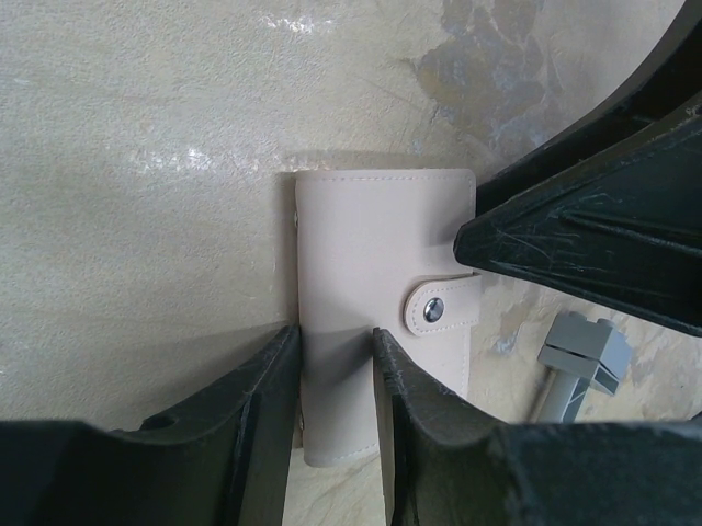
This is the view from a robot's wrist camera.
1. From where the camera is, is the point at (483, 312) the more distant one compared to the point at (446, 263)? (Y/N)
Y
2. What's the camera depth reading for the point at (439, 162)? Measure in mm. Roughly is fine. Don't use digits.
one hundred seventy-seven millimetres
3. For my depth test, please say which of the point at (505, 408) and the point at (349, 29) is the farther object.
the point at (505, 408)
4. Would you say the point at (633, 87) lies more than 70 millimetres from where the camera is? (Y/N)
Y
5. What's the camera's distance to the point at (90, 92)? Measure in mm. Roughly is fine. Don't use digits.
one hundred eight millimetres
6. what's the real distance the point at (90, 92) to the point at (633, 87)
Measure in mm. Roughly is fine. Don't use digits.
one hundred seventy-two millimetres
